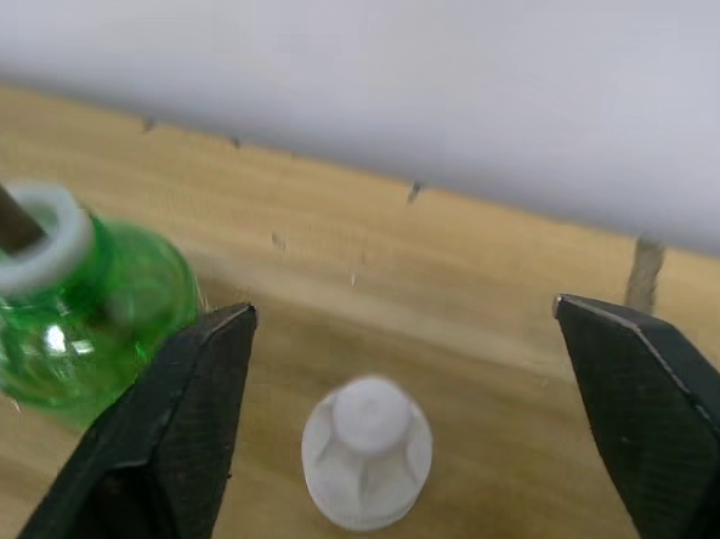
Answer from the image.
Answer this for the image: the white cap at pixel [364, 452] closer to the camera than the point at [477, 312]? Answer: yes
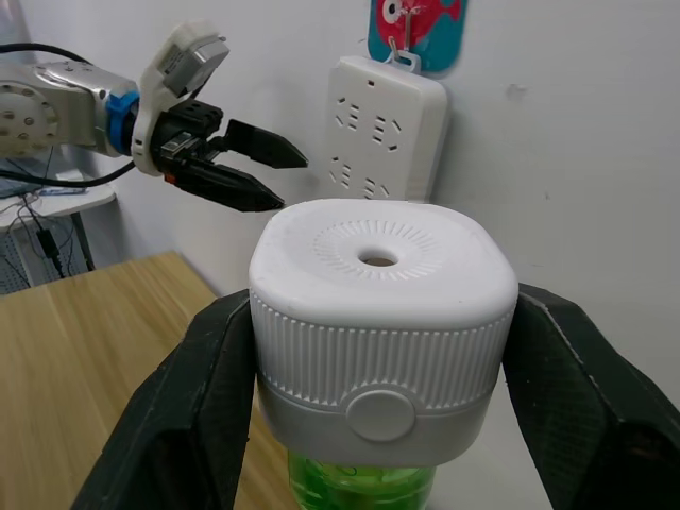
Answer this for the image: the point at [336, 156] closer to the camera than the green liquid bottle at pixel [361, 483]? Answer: no
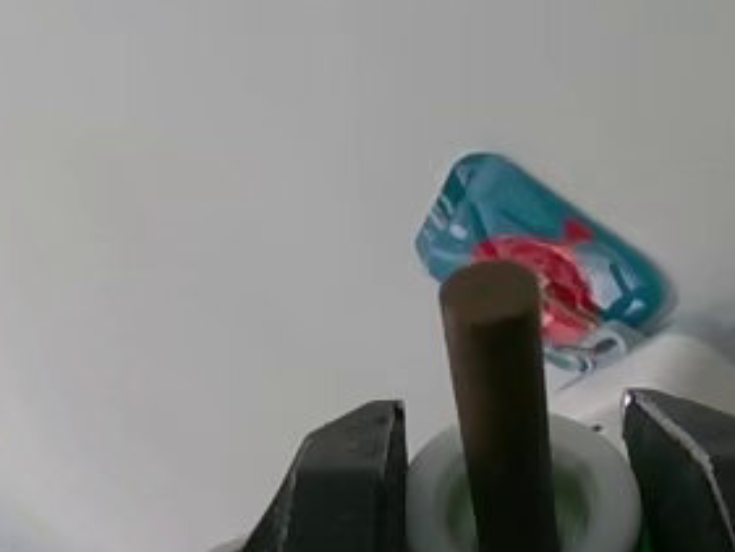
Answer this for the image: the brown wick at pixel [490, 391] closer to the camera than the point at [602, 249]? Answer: yes
